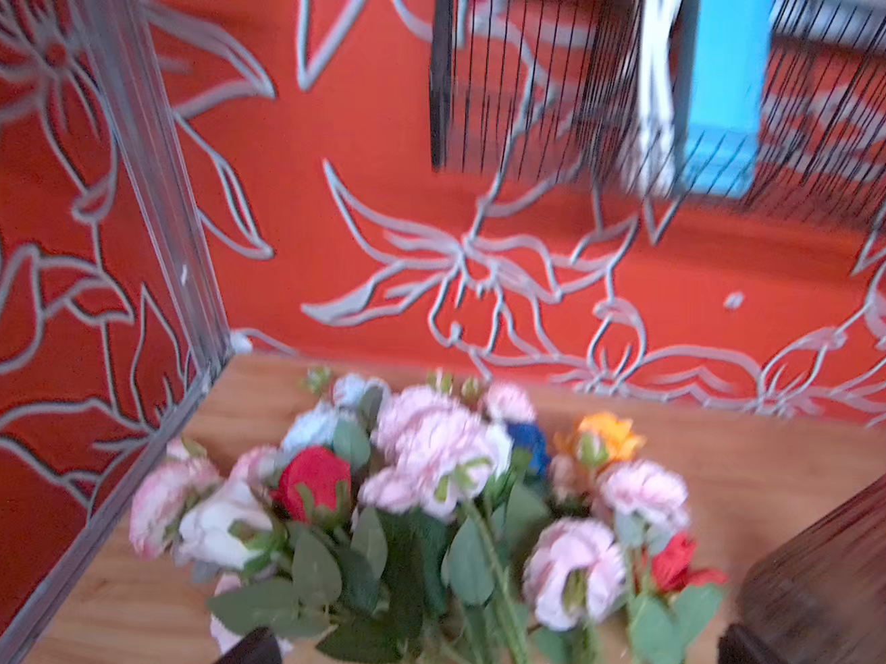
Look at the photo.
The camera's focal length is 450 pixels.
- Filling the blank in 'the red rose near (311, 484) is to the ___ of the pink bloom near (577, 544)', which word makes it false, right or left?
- right
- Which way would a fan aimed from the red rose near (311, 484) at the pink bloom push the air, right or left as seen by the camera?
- right
